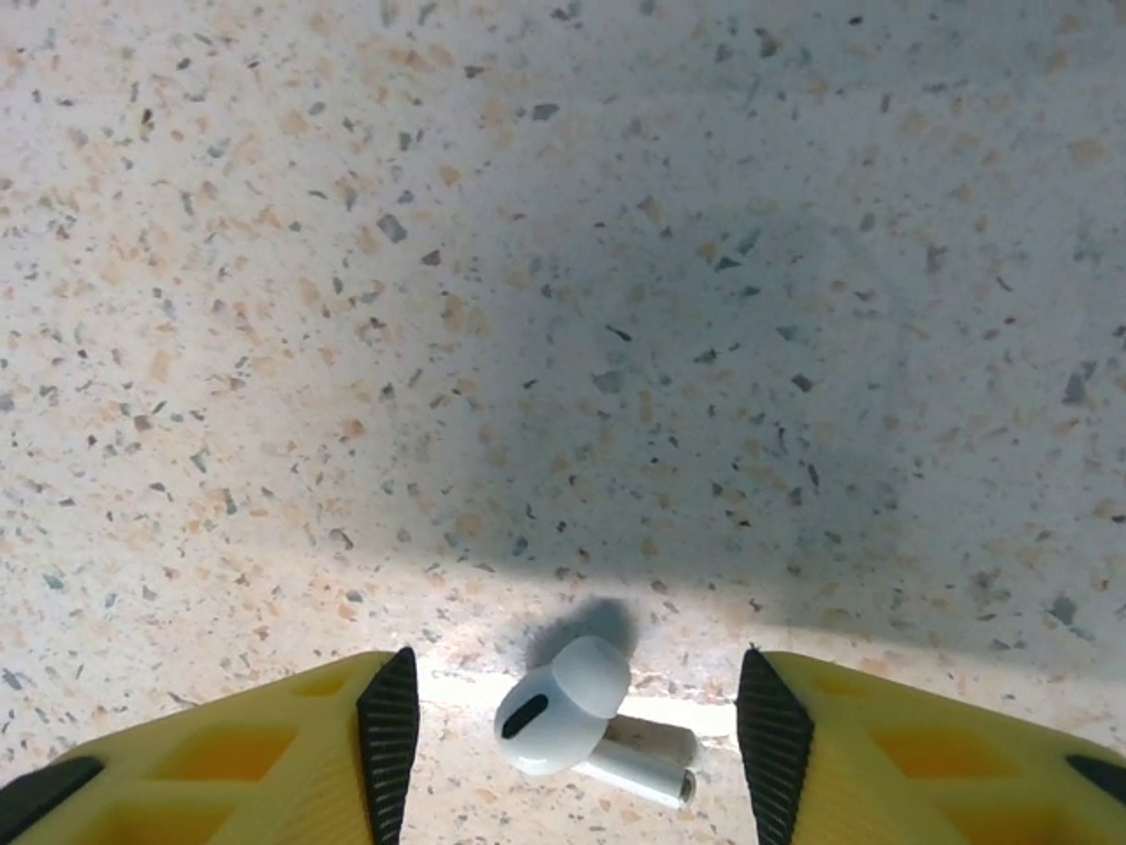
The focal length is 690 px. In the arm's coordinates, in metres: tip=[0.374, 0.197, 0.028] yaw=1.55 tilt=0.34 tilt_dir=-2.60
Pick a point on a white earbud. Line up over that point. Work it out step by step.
White earbud: at (553, 717)
Where the gripper would land: (595, 627)
Gap right in the image ≈ -0.006 m
Gap up in the image ≈ -0.012 m
Image right, in the arm's axes = (cos(yaw), sin(yaw)) = (cos(1.55), sin(1.55)) = (0.021, 1.000)
Image up, in the arm's axes = (-sin(yaw), cos(yaw)) = (-1.000, 0.021)
Move = gap right × image right + gap up × image up = -0.006 × (0.021, 1.000) + (-0.012) × (-1.000, 0.021) = (0.012, -0.006) m
Target = tip + move = (0.374, 0.197) + (0.012, -0.006) = (0.386, 0.191) m
Length of the move = √(0.012² + (-0.006)²) = 0.013 m
Already lined up (within 0.02 m)? 0.013 < 0.02, so yes
